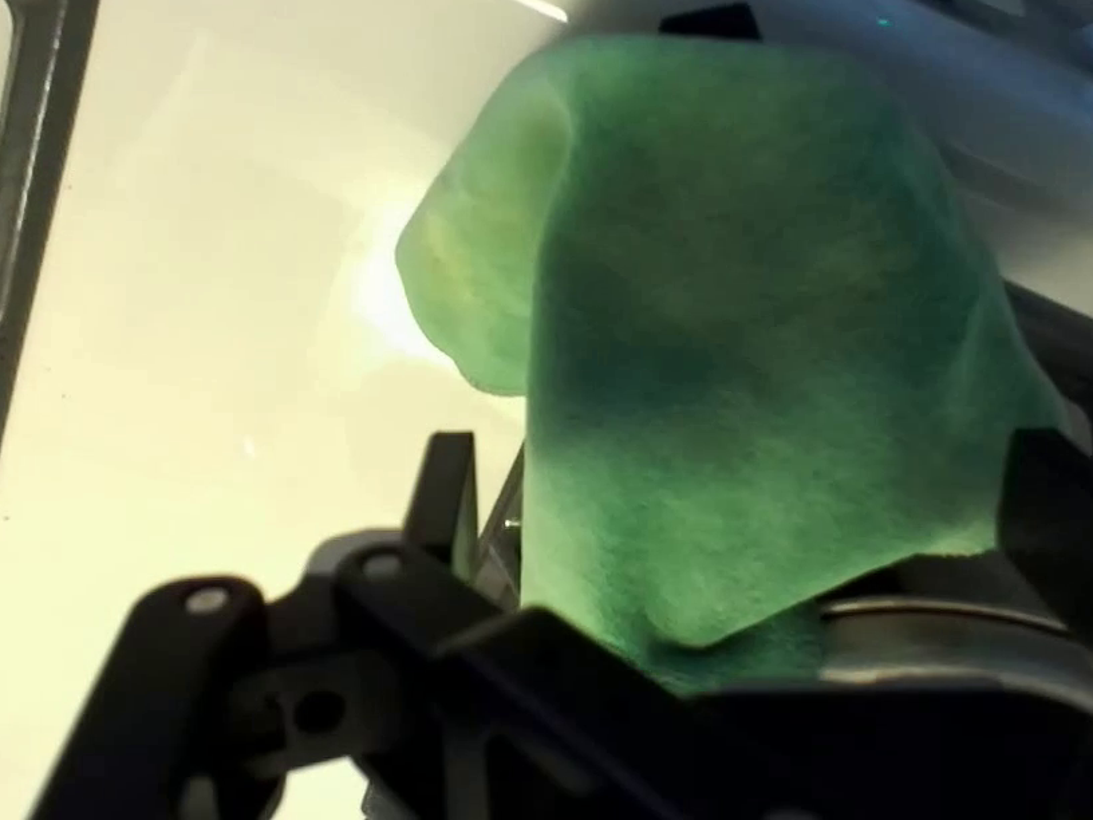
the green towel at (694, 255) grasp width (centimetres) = 8
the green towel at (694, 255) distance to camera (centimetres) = 16
